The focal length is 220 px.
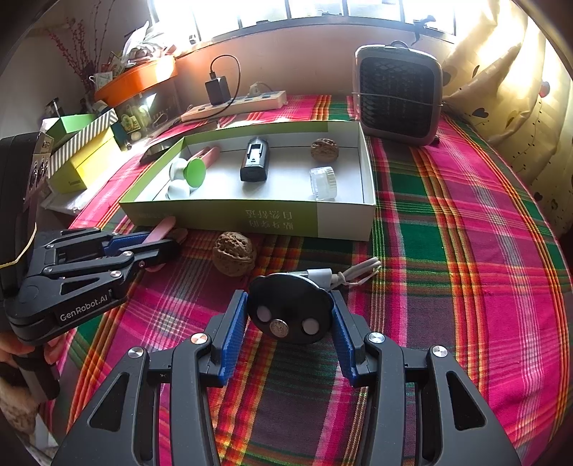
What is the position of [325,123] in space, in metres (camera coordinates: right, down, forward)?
(0.046, -0.133, 0.224)

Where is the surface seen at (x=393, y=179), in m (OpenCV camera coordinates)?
(0.110, -0.062, 0.199)

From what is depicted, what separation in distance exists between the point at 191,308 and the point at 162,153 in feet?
1.034

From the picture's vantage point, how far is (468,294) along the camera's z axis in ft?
0.366

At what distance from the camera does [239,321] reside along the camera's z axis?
0.097m

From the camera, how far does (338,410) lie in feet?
0.288

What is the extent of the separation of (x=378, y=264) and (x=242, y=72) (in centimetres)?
61.3

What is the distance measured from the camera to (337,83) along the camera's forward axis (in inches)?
17.18

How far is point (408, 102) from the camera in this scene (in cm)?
19.6

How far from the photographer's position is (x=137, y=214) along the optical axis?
0.189 metres

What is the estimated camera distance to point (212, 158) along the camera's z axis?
0.258 m

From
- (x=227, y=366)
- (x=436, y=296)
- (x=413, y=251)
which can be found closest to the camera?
(x=227, y=366)

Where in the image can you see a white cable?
(343,274)

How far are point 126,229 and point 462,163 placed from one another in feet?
1.418

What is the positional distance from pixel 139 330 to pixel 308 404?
130 mm

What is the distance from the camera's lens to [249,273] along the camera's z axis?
15.2 cm

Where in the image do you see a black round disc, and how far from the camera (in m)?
(290, 311), 0.107 m

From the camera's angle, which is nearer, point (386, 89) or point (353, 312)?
point (353, 312)

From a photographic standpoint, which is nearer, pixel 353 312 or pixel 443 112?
pixel 353 312

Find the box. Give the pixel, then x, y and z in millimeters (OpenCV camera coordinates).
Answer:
(215, 215), at (-54, -19, 164)
